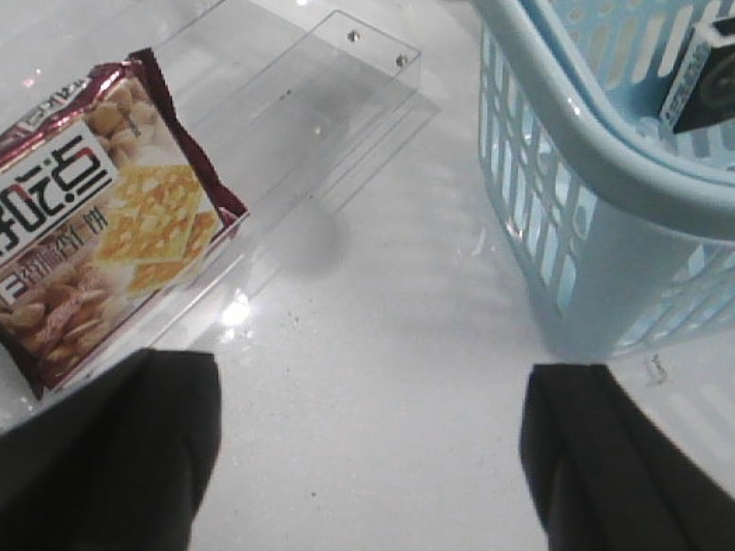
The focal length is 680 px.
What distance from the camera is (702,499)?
0.261 ft

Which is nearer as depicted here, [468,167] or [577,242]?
[577,242]

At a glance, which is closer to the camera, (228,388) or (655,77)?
(228,388)

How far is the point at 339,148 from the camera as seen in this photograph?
1.548ft

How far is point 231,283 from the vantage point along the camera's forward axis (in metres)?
0.42

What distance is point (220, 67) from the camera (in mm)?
518

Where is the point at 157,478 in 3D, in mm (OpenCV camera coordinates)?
(-25, 24, 84)

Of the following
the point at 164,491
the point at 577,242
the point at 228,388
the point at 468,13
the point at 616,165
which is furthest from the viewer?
the point at 468,13

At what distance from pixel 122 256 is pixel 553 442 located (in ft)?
1.01

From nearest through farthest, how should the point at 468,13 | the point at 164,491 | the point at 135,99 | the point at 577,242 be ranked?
1. the point at 164,491
2. the point at 577,242
3. the point at 135,99
4. the point at 468,13

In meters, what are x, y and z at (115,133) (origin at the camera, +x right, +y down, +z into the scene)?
(-0.123, -0.069, 0.336)

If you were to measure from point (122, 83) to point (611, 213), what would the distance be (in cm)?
23.4

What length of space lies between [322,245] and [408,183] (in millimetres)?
73

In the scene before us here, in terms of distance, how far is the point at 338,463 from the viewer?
14.12 inches

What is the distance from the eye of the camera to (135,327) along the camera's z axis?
0.39 m

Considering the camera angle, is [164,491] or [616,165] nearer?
[164,491]

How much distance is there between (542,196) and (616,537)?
0.27 metres

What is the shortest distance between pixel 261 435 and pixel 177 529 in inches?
11.11

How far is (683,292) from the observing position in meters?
0.30

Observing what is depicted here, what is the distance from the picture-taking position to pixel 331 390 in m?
0.38

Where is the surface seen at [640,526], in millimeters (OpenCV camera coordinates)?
(30, 27, 76)

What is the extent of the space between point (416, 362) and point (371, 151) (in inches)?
6.30

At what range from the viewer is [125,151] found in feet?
1.12
